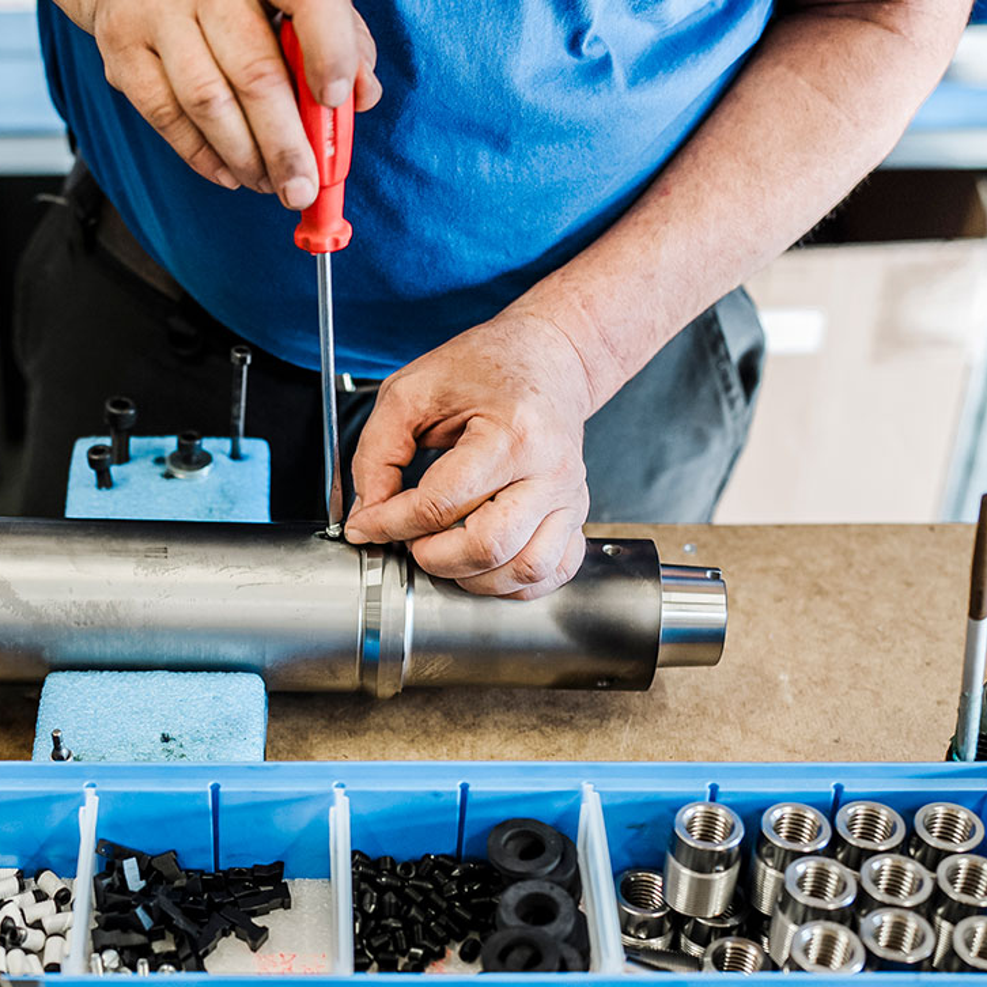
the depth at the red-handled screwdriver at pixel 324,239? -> Approximately 0.805 m
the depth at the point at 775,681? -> Approximately 0.903 m
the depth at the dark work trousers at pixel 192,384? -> Approximately 1.028 m
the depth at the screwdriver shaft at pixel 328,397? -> Approximately 0.856 m
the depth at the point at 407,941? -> Approximately 0.769 m
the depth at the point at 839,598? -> Approximately 0.942 m
